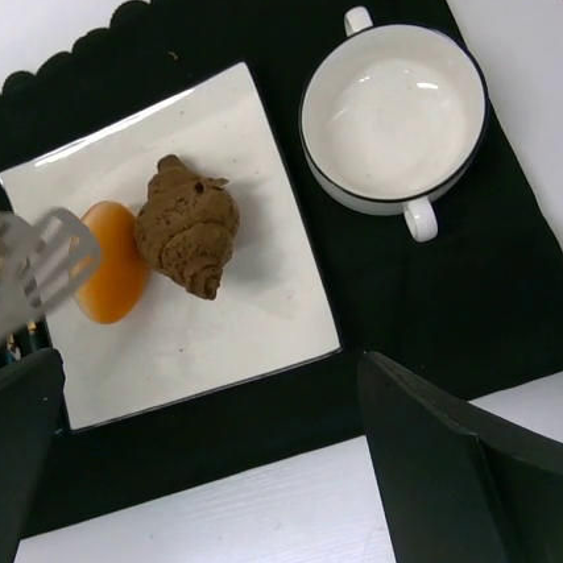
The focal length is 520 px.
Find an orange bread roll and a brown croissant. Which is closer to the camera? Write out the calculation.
Orange bread roll: pixel (114, 281), depth ≈ 35.3 cm
Brown croissant: pixel (187, 227), depth ≈ 31.8 cm
Comparison: 31.8 < 35.3
Closer to the camera: brown croissant
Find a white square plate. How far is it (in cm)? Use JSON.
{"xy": [230, 342], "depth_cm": 36.4}
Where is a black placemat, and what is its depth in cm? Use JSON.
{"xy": [533, 288], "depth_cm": 31.6}
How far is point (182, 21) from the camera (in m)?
0.390
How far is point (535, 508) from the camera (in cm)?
6.1
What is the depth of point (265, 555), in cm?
36.9
